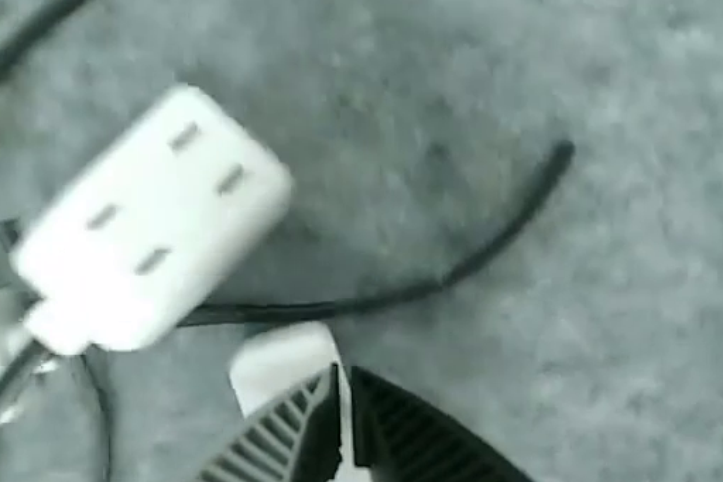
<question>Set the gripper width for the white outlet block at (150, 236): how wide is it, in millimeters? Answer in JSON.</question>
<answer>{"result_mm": 30}</answer>
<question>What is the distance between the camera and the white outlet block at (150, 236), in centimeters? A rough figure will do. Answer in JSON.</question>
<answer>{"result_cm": 11}</answer>
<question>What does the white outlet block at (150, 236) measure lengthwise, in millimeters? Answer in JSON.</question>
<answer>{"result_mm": 53}</answer>
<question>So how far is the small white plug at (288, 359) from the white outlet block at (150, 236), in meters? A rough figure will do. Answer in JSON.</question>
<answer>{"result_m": 0.04}</answer>
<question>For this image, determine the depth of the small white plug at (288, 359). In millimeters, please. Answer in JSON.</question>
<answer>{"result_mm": 129}</answer>
